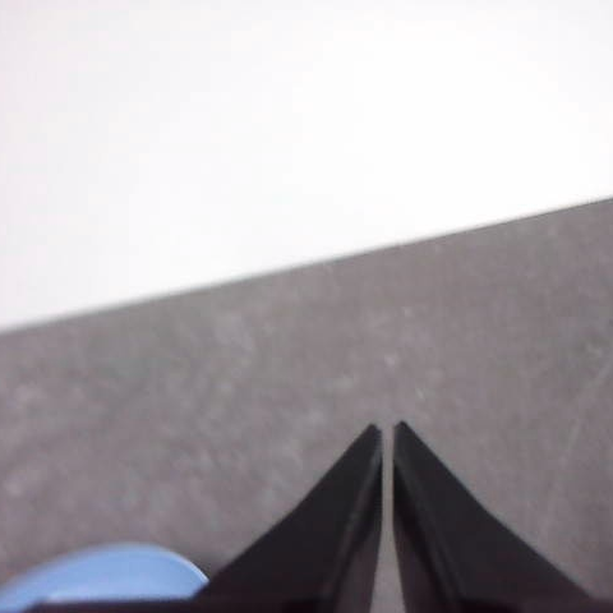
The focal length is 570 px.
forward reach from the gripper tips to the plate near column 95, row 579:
6.1 in
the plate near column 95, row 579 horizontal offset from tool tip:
left: 6.8 in
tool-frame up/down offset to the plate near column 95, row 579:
down: 8.0 in
